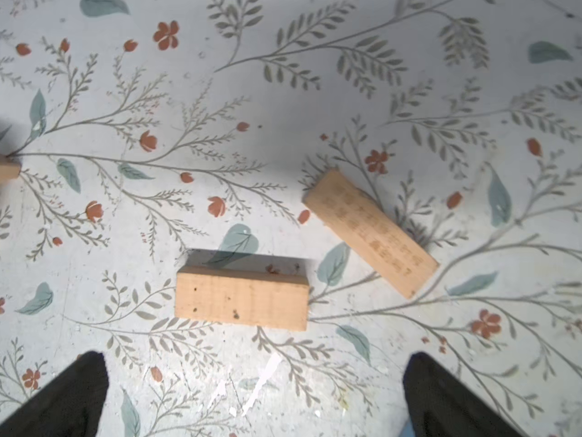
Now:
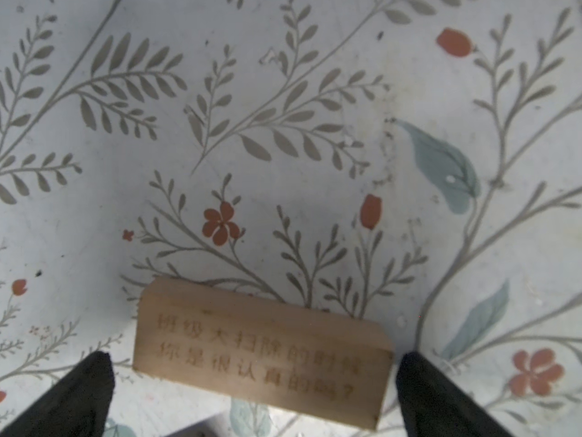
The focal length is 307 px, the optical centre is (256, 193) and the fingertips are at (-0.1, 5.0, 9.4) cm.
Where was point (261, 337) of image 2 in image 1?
[380, 222]
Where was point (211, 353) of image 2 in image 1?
[351, 216]
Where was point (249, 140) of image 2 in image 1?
[415, 129]
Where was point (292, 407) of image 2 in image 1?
[375, 266]
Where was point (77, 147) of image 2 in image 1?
[324, 76]
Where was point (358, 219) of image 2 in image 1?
[446, 200]
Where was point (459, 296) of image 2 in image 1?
[472, 266]
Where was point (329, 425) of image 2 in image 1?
[373, 296]
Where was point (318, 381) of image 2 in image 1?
[396, 259]
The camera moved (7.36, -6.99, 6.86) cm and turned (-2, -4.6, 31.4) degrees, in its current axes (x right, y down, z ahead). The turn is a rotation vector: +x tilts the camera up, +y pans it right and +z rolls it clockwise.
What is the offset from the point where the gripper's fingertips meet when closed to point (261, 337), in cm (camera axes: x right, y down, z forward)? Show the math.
Same point in image 1: (380, 222)
Lens distortion: small
Without the rotation = (380, 222) rotated by (2, 4.6, -31.4) degrees = (403, 134)
Disparity in y = 134 - 337 = -203 px
Pixels from centre = 134 - 193 = -59 px
Depth = (focal length · move down - pixels from centre · move ahead) / disparity = (307 · (-6.99) - (-59) · 6.86) / (-203) = (-2145.93 - (-404.74)) / (-203) = -1741.19 / (-203) = 8.6 cm
Right of the camera ≈ 0.1 cm
Down from the camera ≈ 3.8 cm
Offset = (right, down, depth) - fingertips = (0.1, 3.8, 8.6) - (-0.1, 5.0, 9.4) = (0.2, -1.2, -0.8) cm
Between the fingers? maybe
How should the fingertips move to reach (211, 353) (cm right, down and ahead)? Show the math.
Same point in image 1: (351, 216)
Lens distortion: small
Without the rotation = (351, 216) rotated by (2, 4.6, -31.4) degrees = (373, 145)
Disparity in y = 145 - 353 = -208 px
Pixels from centre = 145 - 193 = -48 px
Depth = (focal length · move down - pixels from centre · move ahead) / disparity = (307 · (-6.99) - (-48) · 6.86) / (-208) = (-2145.93 - (-329.28)) / (-208) = -1816.65 / (-208) = 8.7 cm
Right of the camera ≈ -1.3 cm
Down from the camera ≈ 4.3 cm
Offset = (right, down, depth) - fingertips = (-1.3, 4.3, 8.7) - (-0.1, 5.0, 9.4) = (-1.2, -0.7, -0.7) cm
Between the fingers? yes
